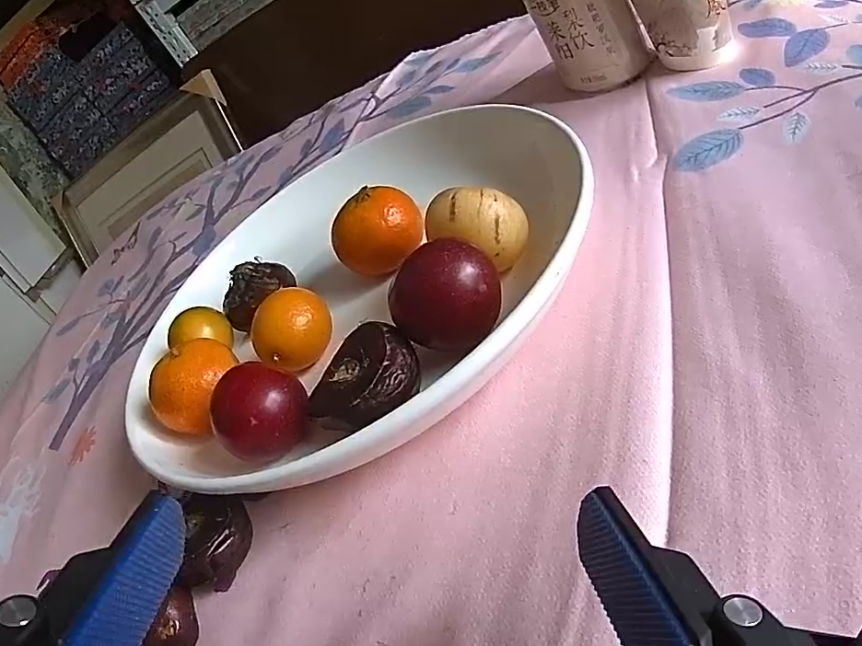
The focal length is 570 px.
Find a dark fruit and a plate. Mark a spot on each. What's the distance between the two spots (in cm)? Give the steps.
Dark fruit: at (448, 287), depth ≈ 18.8 cm
Plate: at (519, 150), depth ≈ 26.9 cm
Difference across the image ≈ 9.2 cm
Depth difference = 26.9 - 18.8 = 8.1 cm
Distance = √(difference across the image² + depth difference²) = √(9.2² + 8.1²) = 12.3 cm
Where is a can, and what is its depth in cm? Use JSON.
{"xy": [576, 1], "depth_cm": 27.7}
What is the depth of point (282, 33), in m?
1.095
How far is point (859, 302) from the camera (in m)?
0.129
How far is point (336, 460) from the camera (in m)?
0.168
